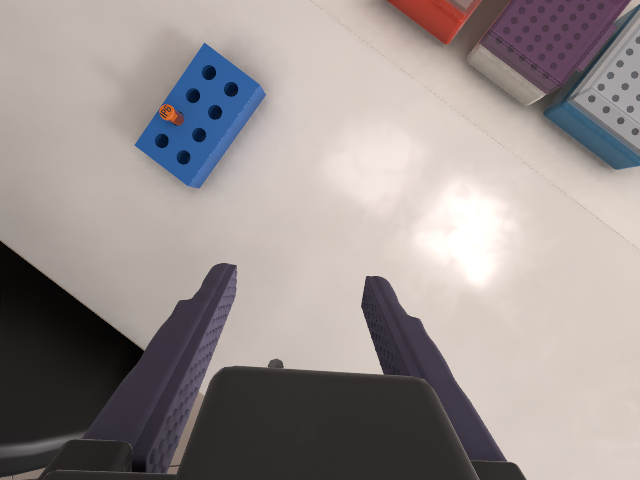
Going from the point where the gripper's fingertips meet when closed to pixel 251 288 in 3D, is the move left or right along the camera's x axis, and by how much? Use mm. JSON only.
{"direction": "left", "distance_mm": 57}

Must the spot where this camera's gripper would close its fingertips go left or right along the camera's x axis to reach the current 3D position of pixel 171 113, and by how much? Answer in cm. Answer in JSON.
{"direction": "left", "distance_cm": 11.2}

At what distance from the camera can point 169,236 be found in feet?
1.099

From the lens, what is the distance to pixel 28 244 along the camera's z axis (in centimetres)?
34.3

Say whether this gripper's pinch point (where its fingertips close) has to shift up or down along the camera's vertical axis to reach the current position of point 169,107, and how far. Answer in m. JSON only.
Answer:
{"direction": "up", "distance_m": 0.130}

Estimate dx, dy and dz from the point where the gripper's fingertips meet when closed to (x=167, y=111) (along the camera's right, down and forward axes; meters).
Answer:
(-0.115, -0.127, 0.115)

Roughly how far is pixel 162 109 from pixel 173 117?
11 millimetres

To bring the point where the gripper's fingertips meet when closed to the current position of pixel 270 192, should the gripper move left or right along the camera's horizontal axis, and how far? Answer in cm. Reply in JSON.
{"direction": "left", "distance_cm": 3.8}

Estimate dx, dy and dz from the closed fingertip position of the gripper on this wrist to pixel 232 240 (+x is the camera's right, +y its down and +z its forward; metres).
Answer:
(-0.075, -0.022, 0.165)

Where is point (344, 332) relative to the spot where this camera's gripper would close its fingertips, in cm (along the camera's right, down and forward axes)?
(3.3, 6.7, 16.5)

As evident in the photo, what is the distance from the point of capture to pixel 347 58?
31.5cm

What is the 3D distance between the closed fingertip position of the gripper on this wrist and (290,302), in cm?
17.1

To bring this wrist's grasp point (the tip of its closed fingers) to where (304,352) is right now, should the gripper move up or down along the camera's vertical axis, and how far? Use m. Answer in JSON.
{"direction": "down", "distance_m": 0.087}

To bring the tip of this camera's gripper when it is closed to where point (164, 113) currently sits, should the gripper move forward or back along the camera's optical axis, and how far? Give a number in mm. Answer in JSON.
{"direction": "forward", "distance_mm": 115}

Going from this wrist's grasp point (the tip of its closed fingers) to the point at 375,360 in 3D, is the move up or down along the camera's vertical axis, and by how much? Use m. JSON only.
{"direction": "down", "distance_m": 0.094}

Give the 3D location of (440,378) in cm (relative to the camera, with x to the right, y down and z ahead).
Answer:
(3.5, 4.0, 9.9)

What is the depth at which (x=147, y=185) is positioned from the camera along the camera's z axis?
33.3 cm

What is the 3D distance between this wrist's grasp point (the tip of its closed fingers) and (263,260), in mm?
171
